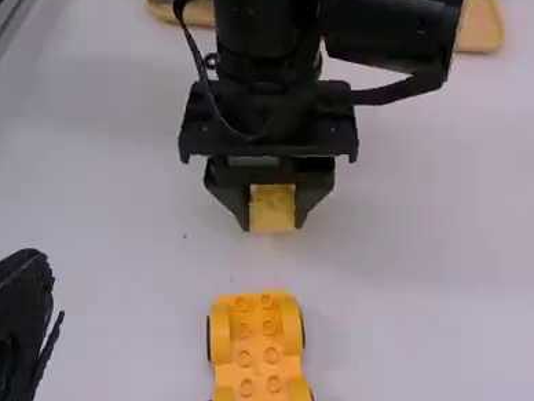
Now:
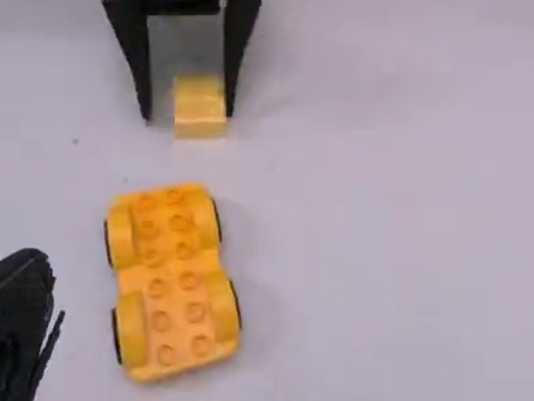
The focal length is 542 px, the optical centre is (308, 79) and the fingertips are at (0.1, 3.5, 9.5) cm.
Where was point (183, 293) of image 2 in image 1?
[268, 395]
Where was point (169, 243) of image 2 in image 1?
[260, 346]
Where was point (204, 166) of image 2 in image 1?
[293, 272]
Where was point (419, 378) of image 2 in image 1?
out of view
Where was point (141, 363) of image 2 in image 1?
out of view
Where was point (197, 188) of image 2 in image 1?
[287, 296]
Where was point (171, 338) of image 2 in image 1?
out of view
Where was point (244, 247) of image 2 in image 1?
[323, 355]
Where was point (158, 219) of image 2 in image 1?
[252, 322]
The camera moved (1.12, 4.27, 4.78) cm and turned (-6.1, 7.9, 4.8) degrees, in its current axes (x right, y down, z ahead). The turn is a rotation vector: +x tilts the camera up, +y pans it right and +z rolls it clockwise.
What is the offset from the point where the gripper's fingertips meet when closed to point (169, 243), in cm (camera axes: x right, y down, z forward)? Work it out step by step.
Same point in image 1: (260, 346)
Lens distortion: small
Without the rotation = (260, 346) rotated by (6.1, -7.9, -4.8) degrees = (207, 288)
Shift in y = 288 - 243 = 45 px
Pixels from centre = 288 - 79 = 209 px
Depth = (focal length · move down - pixels from centre · move ahead) / shift = (542 · 4.27 - 209 · 4.78) / 45 = (2314.34 - 999.02) / 45 = 1315.32 / 45 = 29.2 cm
Right of the camera = (x - centre x) · depth / focal length = (169 - 308) · 29.2 / 542 = -7.5 cm
Down from the camera = (y - centre y) · depth / focal length = (243 - 79) · 29.2 / 542 = 8.8 cm
Offset = (right, down, depth) - fingertips = (-7.5, 8.8, 29.2) - (0.1, 3.5, 9.5) = (-7.6, 5.3, 19.7) cm
Would the fingertips close on that exact spot? no
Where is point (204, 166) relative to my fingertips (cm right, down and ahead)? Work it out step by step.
Same point in image 1: (293, 272)
Lens distortion: small
Without the rotation = (293, 272) rotated by (6.1, -7.9, -4.8) degrees = (233, 215)
Shift in y = 215 - 166 = 49 px
Pixels from centre = 215 - 79 = 136 px
Depth = (focal length · move down - pixels from centre · move ahead) / shift = (542 · 4.27 - 136 · 4.78) / 49 = (2314.34 - 650.08) / 49 = 1664.26 / 49 = 34.0 cm
Right of the camera = (x - centre x) · depth / focal length = (204 - 308) · 34.0 / 542 = -6.5 cm
Down from the camera = (y - centre y) · depth / focal length = (166 - 79) · 34.0 / 542 = 5.5 cm
Offset = (right, down, depth) - fingertips = (-6.5, 5.5, 34.0) - (0.1, 3.5, 9.5) = (-6.6, 2.0, 24.5) cm
Would the fingertips close on that exact spot? no
